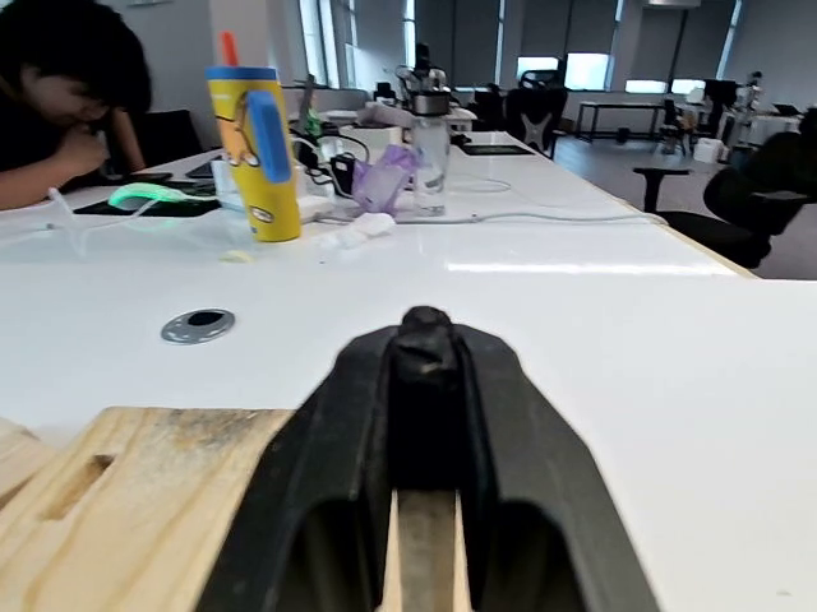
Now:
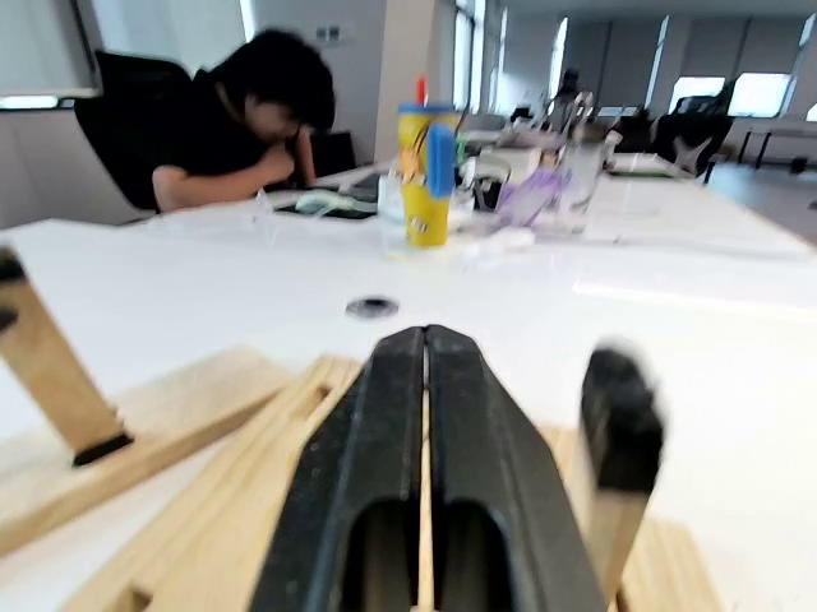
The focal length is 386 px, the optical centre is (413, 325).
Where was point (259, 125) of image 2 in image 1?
[47, 105]
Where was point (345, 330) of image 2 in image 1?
[160, 361]
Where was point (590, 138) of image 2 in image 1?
[433, 112]
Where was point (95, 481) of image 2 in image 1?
out of view
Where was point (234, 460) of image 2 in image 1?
out of view
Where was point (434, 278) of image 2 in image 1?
[284, 278]
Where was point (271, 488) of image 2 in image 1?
out of view
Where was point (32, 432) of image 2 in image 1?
out of view
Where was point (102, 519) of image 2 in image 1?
out of view
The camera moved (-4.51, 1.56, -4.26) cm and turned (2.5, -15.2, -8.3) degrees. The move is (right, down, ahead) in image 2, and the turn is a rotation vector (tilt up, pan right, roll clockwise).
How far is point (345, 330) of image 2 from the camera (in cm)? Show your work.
Same point in image 1: (160, 361)
Lens distortion: small
With the camera's turn undone = (160, 361) rotated by (-2.5, 15.2, 8.3) degrees = (283, 347)
Parallax in x = 283 - 345 = -62 px
Pixels from centre = 283 - 413 = -130 px
Depth = (focal length · move right - pixels from centre · move ahead) / parallax = (386 · (-4.51) - (-130) · (-4.26)) / (-62) = (-1740.86 - 553.8) / (-62) = -2294.66 / (-62) = 37.0 cm
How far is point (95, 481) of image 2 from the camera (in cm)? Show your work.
Same point in image 1: out of view, so can't triangulate
Depth by eye ≈ 19.9 cm
